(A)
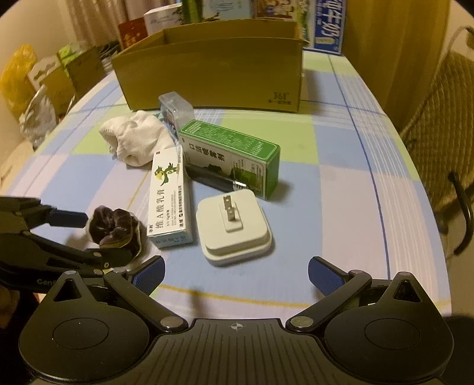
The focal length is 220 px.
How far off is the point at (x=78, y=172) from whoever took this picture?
Somewhere near 12.2in.
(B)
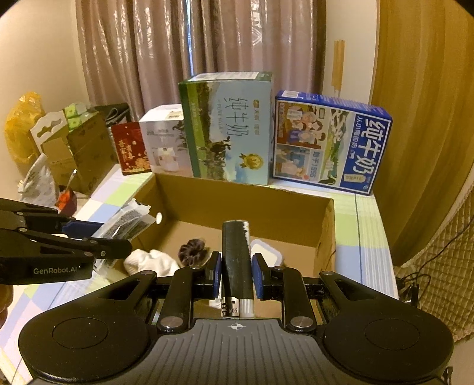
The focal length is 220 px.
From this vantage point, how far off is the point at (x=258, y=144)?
About 19.9in from the camera.
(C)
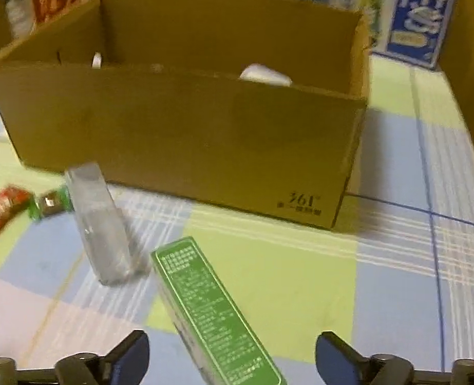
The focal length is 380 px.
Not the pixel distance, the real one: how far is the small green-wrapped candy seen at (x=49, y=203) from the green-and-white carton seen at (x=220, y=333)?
Estimated: 8.7in.
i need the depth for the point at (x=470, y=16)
That's 22.9in.
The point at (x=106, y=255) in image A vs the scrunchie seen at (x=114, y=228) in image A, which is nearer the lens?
Going with the point at (x=106, y=255) in image A.
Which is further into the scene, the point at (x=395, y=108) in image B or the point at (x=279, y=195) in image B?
Farther: the point at (x=395, y=108) in image B
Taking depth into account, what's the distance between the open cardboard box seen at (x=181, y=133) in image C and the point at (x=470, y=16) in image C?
It's about 25.2in.
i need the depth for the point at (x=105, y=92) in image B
About 58.4in from the camera.
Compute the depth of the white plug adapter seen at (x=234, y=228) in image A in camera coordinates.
About 7.5in from the camera.
